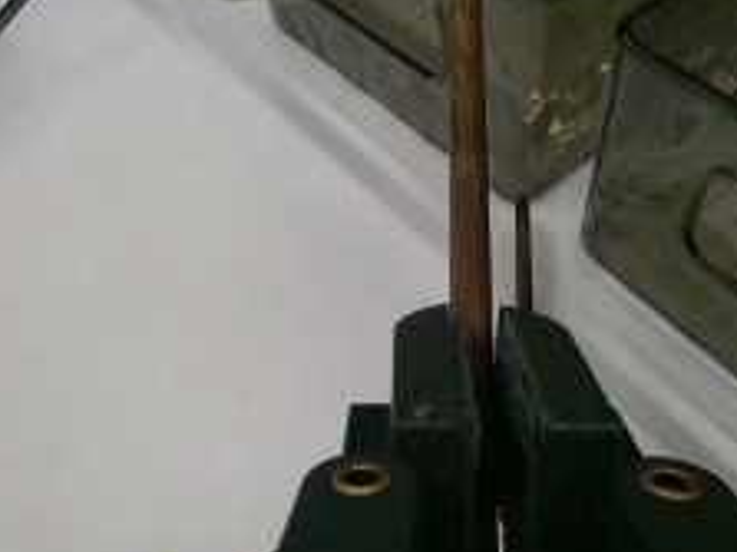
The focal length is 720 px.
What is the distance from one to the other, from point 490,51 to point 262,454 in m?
0.126

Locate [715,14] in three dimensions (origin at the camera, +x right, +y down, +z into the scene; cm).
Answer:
(9.0, -6.7, 18.4)

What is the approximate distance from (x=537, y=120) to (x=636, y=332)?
6.7 centimetres

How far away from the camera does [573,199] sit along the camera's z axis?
23.2cm

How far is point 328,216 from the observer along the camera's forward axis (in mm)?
242

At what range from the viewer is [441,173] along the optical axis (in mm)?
247

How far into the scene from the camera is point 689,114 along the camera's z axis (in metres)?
0.154

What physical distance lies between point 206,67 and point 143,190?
0.219ft

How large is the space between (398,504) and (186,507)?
5.56 inches

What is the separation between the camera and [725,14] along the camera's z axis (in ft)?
0.615

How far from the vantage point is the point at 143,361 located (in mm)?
218

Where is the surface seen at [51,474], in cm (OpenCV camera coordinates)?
(-8.7, 5.5, 20.0)

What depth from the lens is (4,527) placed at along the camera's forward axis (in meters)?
0.192

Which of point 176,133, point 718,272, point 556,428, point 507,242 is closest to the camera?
point 556,428

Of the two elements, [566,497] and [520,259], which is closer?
[566,497]

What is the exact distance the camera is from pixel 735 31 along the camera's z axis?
0.198m

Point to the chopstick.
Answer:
[464,114]

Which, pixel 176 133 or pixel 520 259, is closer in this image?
pixel 520 259
